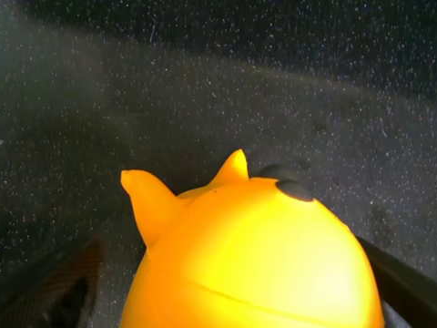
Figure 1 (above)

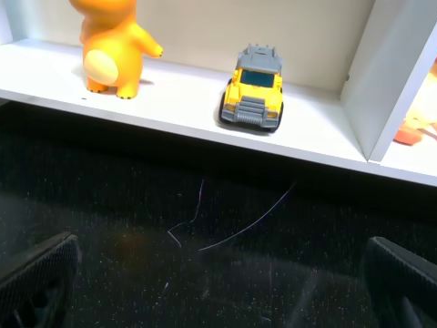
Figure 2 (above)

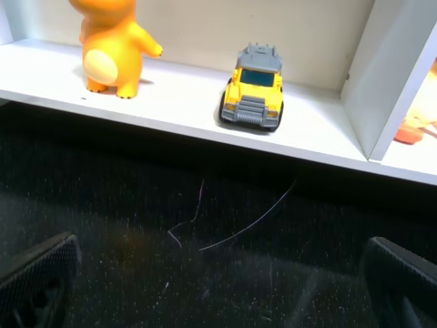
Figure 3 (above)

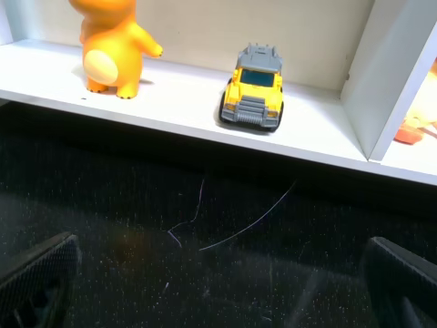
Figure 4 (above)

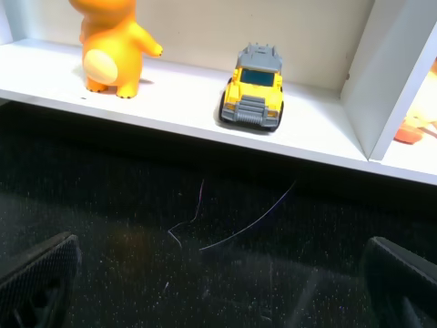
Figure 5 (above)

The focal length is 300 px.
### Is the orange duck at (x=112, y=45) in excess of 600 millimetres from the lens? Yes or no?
no

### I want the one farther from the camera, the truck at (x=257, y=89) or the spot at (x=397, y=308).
the truck at (x=257, y=89)

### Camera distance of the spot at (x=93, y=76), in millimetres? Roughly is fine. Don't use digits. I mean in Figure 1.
one hundred eighty-seven millimetres

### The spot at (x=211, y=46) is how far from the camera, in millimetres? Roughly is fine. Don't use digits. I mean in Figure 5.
four hundred forty-one millimetres

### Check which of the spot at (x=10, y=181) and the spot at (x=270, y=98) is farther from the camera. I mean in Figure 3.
the spot at (x=10, y=181)

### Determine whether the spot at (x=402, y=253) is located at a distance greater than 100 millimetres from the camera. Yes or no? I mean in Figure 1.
yes

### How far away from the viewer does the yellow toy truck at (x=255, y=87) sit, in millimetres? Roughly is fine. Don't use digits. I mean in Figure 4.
two hundred ninety millimetres

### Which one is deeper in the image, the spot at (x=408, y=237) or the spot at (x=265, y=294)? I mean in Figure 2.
the spot at (x=408, y=237)

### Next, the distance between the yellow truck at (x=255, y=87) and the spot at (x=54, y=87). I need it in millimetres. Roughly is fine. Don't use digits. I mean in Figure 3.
two hundred thirty-seven millimetres

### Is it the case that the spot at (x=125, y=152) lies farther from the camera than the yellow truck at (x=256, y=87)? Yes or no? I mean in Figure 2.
yes

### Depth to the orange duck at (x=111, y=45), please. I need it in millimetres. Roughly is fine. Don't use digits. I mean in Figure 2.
three hundred millimetres

